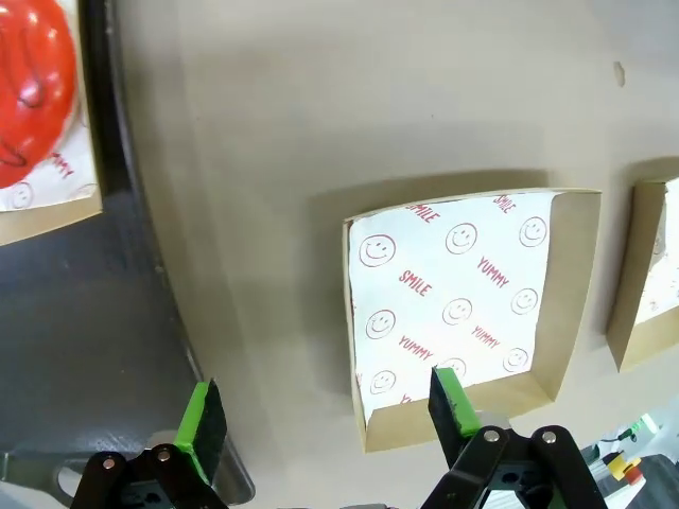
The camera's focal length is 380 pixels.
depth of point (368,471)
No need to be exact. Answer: It's about 26 cm away.
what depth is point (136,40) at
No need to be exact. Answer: The depth is 14 cm.
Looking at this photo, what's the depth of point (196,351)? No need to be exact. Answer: About 20 cm from the camera.
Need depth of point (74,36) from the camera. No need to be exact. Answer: It's roughly 10 cm from the lens.
